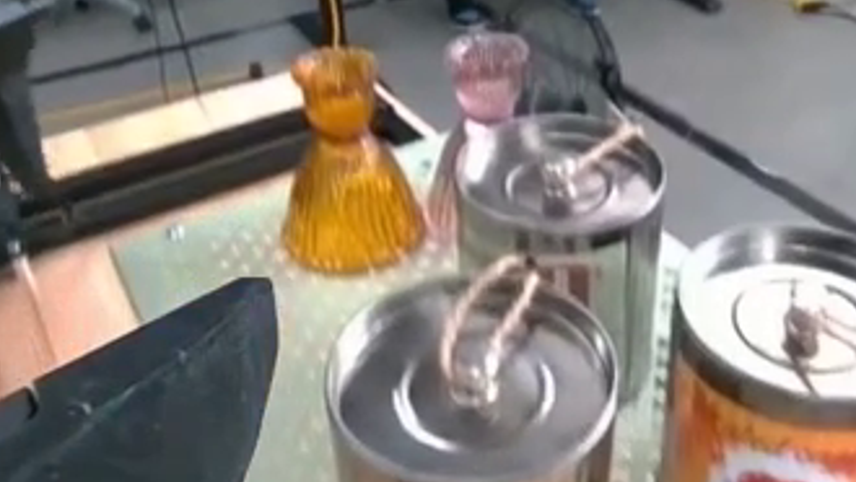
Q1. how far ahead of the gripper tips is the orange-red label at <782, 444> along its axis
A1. ~8 cm

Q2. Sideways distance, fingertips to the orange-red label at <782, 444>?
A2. right by 6 cm

